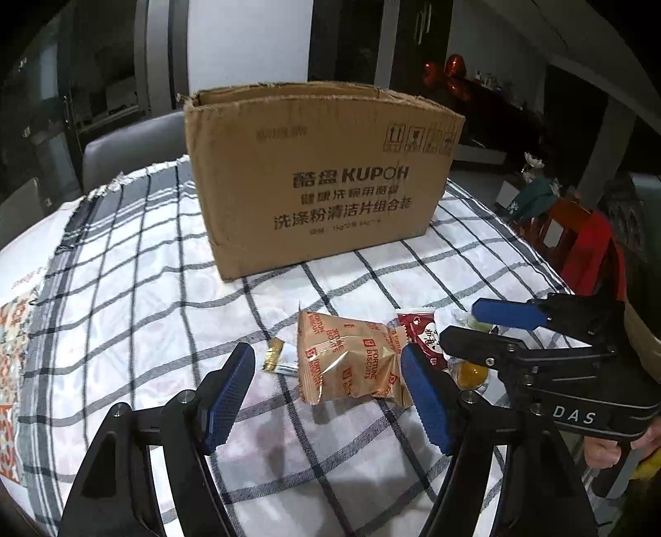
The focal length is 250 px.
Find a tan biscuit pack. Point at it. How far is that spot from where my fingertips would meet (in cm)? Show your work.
Where the fingertips would meet: pixel (326, 347), depth ≈ 13.1 cm
Tan biscuit pack: pixel (347, 359), depth ≈ 13.7 cm
Forward = object depth − fingertip depth = 13.7 − 13.1 = 0.6 cm
Right of the fingertips ≈ 1.2 cm
Down from the fingertips ≈ 0.9 cm
Distance = √(forward² + right² + down²) = √(0.6² + 1.2² + 0.9²) = 1.6 cm
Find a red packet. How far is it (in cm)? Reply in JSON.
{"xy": [422, 331], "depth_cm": 17.8}
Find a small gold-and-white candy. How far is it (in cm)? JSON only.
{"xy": [279, 359], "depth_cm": 17.0}
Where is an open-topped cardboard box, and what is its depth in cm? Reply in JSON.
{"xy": [322, 178], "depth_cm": 17.7}
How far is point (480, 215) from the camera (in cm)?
34.8
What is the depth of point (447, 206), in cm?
34.9
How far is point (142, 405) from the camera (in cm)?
13.3
